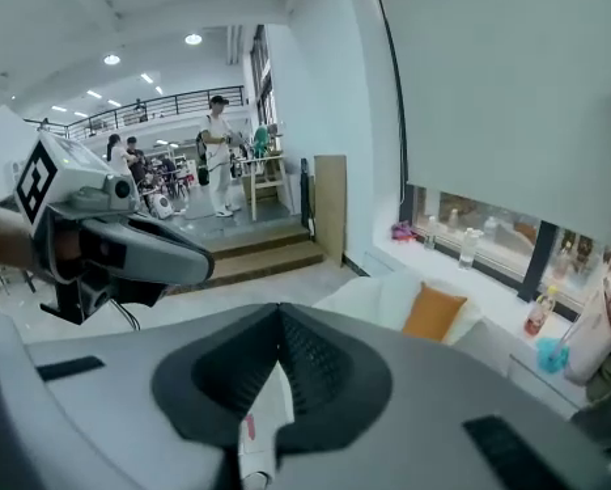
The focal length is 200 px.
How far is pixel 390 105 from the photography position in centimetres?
107.6

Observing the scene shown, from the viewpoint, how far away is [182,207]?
3313mm

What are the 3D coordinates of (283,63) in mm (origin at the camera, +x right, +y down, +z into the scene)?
(-243, -2399, 1951)

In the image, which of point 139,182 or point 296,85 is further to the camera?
point 139,182

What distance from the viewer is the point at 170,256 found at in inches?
4.81

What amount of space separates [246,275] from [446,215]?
1726 mm

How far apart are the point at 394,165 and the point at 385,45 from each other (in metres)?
0.856

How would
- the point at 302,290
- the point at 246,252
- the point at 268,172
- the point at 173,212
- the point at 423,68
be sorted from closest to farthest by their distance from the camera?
the point at 423,68 → the point at 302,290 → the point at 246,252 → the point at 268,172 → the point at 173,212

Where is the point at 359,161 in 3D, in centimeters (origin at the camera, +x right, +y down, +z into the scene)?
(40.3, -59.3, 134.3)

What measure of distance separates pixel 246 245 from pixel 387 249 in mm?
1375

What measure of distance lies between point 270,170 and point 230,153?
70.6 cm

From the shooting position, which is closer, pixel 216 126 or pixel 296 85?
pixel 296 85

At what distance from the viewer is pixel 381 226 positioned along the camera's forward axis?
1.423m

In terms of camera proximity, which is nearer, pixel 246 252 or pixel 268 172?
pixel 246 252

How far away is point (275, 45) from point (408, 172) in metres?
2.713

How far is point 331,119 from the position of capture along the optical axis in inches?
58.05

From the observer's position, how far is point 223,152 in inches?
97.75

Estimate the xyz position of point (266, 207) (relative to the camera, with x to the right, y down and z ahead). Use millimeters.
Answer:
(-604, -569, 2964)

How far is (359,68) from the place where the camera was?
976mm

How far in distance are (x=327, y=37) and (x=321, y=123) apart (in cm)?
77.6

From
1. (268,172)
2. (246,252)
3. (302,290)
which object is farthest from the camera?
(268,172)

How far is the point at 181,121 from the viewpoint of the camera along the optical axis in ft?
9.660

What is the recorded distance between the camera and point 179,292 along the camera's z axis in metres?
1.627
